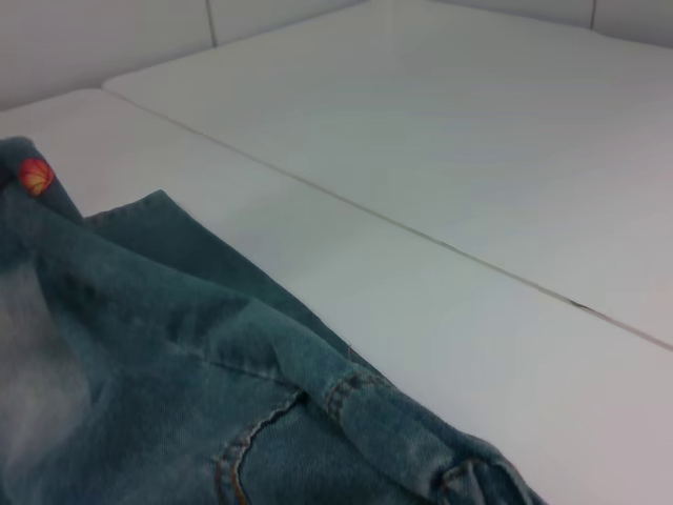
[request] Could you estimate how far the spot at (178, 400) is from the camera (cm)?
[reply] ~34.1 centimetres.
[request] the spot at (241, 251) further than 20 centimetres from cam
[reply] Yep.
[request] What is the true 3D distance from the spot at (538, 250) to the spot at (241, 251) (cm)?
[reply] ~22.5 centimetres.
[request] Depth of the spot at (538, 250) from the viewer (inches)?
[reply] ~18.7 inches.
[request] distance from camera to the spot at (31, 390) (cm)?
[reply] ~36.1 centimetres.
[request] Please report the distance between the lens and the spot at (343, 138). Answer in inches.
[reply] ~26.3 inches.
